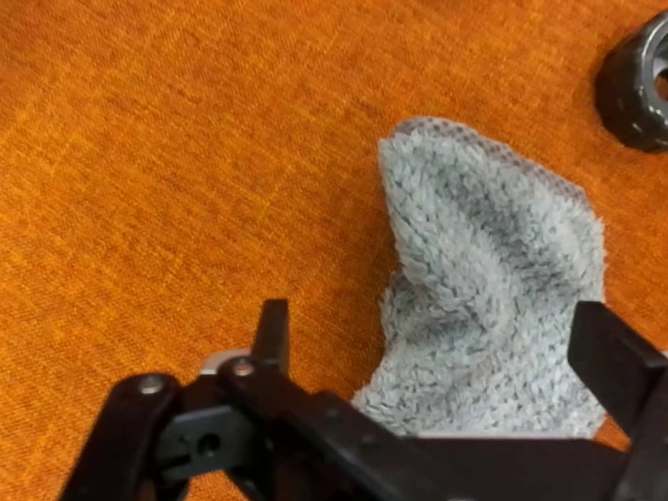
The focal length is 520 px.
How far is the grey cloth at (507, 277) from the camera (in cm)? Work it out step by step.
Physical size ≈ 8.6 cm
Edges: (392, 276), (603, 278)
Apparent size = √((603 - 392)² + (278 - 276)²) = 211 px
Depth = focal length · physical size / apparent size = 520 · 8.6 / 211 = 21.2 cm
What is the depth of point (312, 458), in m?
0.09
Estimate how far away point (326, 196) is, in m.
0.24
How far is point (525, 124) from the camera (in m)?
0.23
